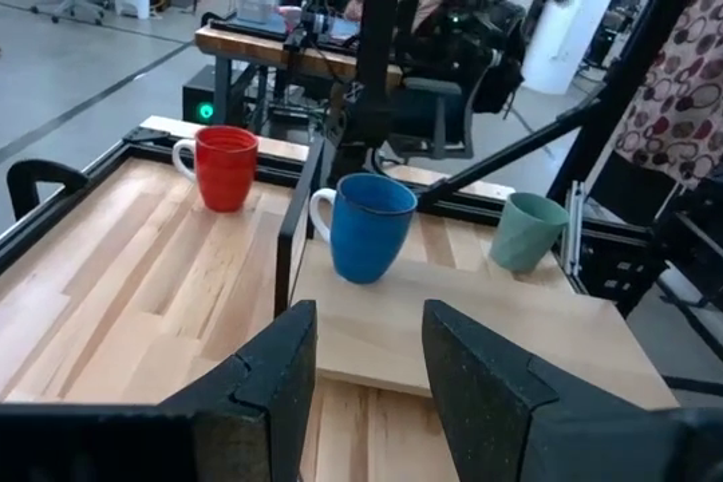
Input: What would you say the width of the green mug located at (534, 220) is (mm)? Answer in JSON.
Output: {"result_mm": 79}
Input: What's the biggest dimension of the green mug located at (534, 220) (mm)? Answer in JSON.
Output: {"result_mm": 124}
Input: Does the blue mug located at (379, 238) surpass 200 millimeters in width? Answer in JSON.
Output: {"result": false}
